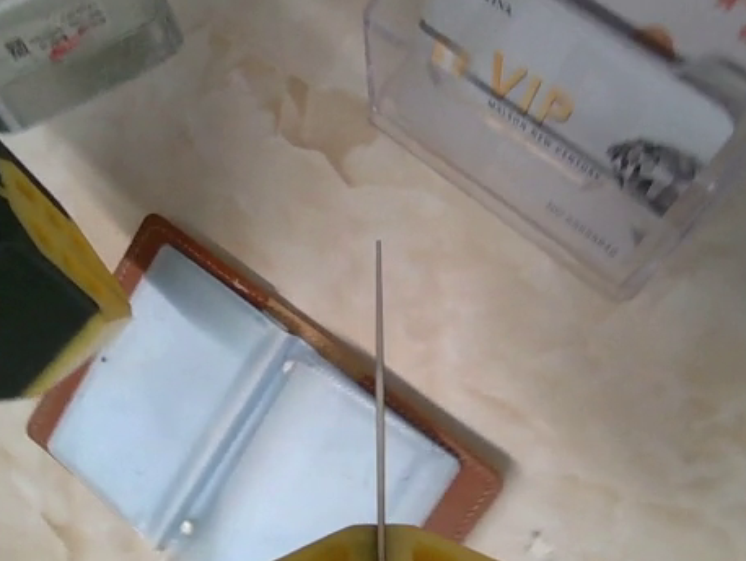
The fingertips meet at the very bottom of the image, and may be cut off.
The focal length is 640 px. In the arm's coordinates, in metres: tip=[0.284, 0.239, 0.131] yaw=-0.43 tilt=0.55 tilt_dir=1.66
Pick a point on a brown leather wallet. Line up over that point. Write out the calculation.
Brown leather wallet: at (474, 488)
Going straight down, the gripper lands at: (486, 431)
Offset right in the image ≈ -0.003 m
Offset up in the image ≈ -0.017 m
Image right, in the arm's axes = (cos(yaw), sin(yaw)) = (cos(-0.43), sin(-0.43)) = (0.909, -0.417)
Image up, in the arm's axes = (-sin(yaw), cos(yaw)) = (0.417, 0.909)
Move = offset right · image right + offset up · image up = -0.003 · (0.909, -0.417) + (-0.017) · (0.417, 0.909) = (-0.010, -0.014) m
Target = tip + move = (0.284, 0.239) + (-0.010, -0.014) = (0.274, 0.225) m
Length of the move = √((-0.010)² + (-0.014)²) = 0.017 m
Already lined up (within 0.02 m)? 0.017 < 0.02, so yes
